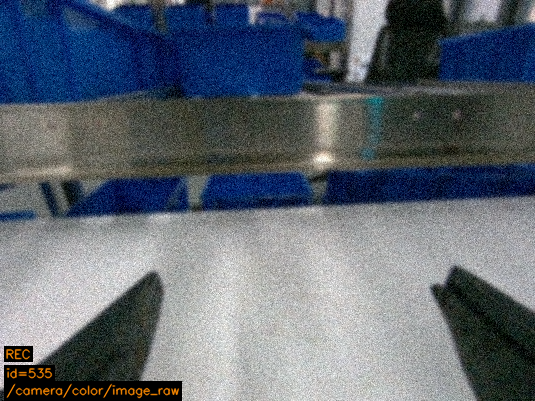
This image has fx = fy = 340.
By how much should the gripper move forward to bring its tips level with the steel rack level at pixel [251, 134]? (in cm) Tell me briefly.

35.9 cm from the fingertips.

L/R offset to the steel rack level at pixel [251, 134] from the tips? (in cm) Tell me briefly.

Close to 3.8 cm left.

